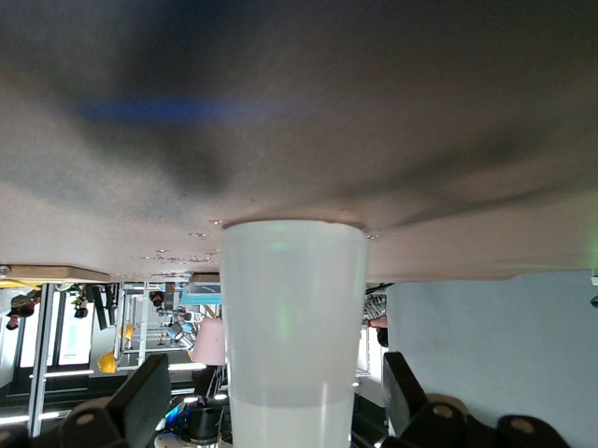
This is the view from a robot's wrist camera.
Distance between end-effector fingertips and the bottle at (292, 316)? 3.2cm.
